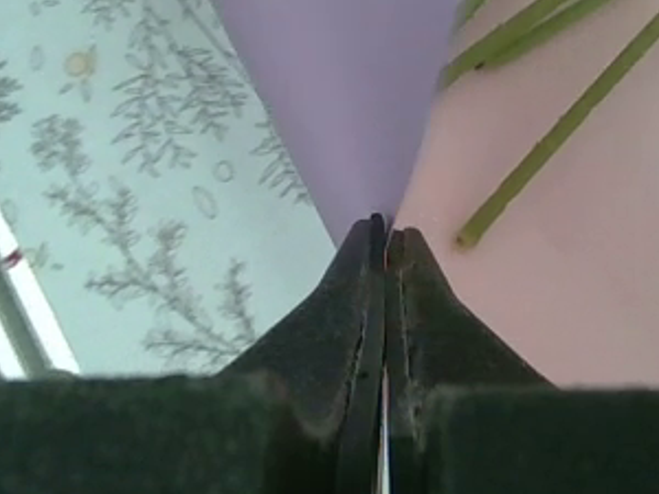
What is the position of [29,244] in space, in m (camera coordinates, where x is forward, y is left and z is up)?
(0.281, 0.093, 0.001)

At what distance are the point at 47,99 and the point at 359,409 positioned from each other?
23.9 cm

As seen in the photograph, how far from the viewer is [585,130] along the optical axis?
25.5 centimetres

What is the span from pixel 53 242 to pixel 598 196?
16.9 centimetres

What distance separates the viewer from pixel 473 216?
25.8cm

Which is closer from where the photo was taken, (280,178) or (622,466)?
(622,466)

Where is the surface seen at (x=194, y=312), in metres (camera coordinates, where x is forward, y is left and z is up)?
(0.270, 0.040, -0.019)

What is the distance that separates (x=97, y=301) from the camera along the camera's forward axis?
0.276m

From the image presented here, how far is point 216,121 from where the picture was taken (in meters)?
0.275

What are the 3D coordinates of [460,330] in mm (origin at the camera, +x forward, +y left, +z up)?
(97, -15, -9)

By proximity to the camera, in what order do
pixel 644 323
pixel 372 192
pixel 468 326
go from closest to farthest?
pixel 468 326 < pixel 372 192 < pixel 644 323

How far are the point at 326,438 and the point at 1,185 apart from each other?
0.863 ft

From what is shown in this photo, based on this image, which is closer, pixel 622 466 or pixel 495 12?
pixel 622 466

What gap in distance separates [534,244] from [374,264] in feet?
0.468

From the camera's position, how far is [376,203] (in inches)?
6.26

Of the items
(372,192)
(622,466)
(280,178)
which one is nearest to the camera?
(622,466)

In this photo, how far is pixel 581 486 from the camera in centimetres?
3.3

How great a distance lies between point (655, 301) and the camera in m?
0.248

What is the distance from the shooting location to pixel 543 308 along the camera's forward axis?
0.253 meters

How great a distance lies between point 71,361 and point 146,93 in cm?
8.6

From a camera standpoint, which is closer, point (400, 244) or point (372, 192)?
point (400, 244)

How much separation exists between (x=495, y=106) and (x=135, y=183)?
115 millimetres

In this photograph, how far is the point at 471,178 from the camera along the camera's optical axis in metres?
0.260
